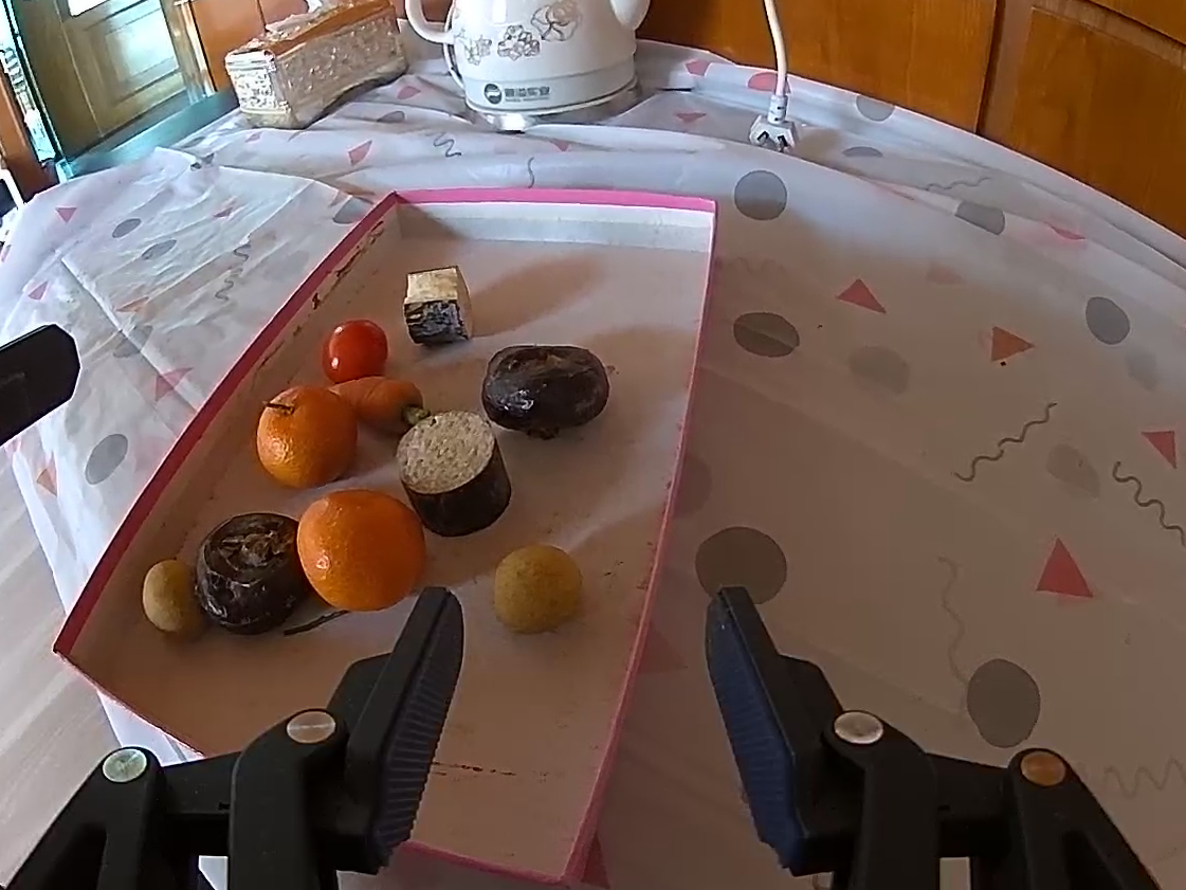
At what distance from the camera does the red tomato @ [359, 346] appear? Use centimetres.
Approximately 26.6 cm
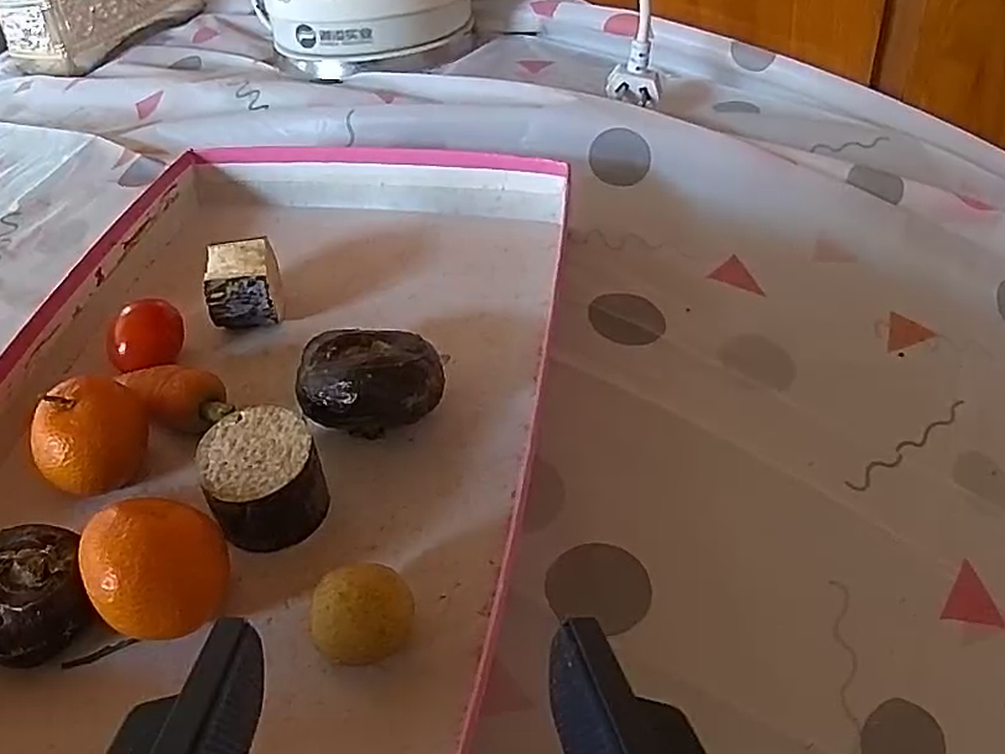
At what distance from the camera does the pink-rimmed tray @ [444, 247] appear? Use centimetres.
Approximately 32.1 cm
